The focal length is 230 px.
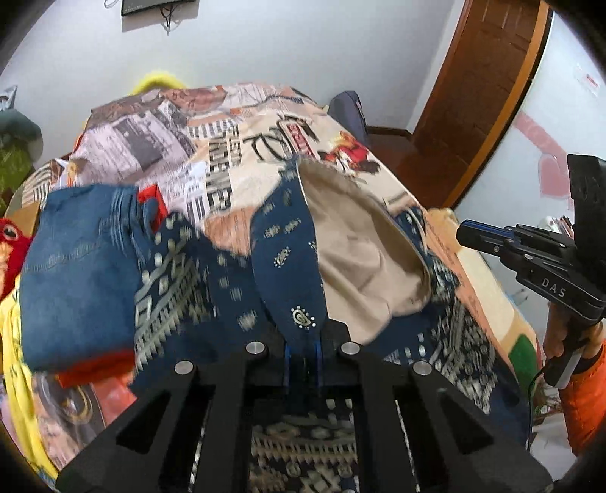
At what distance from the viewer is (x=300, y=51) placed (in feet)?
3.44

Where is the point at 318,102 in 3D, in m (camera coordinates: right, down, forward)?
(0.102, -0.991, 1.409)

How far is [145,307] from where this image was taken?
0.522ft

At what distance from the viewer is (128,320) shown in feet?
0.55

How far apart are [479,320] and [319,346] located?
0.34 metres

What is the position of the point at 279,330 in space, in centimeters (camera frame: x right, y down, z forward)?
(-1.0, 3.6, 9.3)

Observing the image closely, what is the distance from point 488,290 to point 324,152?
0.47 metres

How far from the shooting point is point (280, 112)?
511 millimetres

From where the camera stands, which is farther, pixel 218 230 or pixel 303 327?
pixel 218 230

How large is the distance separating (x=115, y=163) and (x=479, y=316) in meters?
0.71

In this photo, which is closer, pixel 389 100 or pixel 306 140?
pixel 306 140

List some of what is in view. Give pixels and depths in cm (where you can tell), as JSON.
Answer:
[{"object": "bed", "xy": [235, 151], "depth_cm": 45.1}, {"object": "navy patterned garment", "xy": [288, 243]}]

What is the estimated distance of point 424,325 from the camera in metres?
0.24

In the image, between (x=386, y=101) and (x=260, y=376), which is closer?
(x=260, y=376)

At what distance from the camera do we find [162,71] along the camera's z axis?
0.81 m

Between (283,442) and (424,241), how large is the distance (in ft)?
0.98

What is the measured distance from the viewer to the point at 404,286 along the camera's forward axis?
0.742ft

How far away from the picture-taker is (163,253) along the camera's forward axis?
0.623ft
